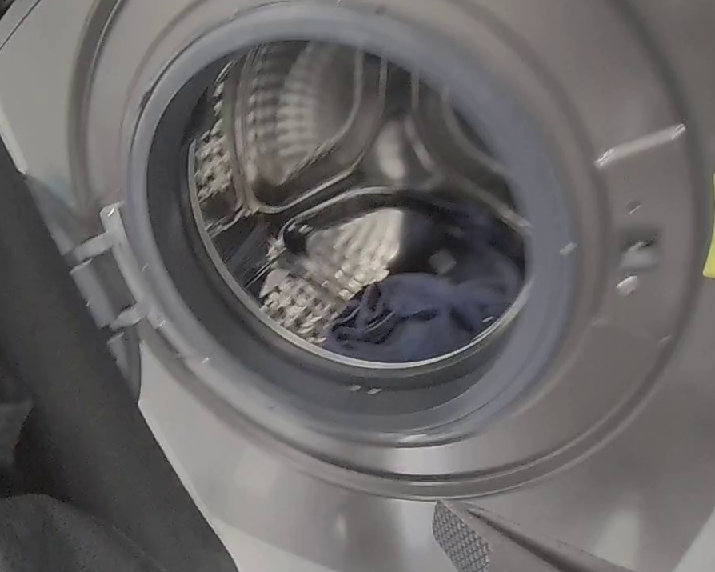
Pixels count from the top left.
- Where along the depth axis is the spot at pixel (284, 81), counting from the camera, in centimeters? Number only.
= 52.3
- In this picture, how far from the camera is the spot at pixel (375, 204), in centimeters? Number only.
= 55.3
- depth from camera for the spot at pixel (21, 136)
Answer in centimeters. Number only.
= 31.2
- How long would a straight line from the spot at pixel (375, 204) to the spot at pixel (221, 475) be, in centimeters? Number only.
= 40.5
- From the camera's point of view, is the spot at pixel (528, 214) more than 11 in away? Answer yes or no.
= No
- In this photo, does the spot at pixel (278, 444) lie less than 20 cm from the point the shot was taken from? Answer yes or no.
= No
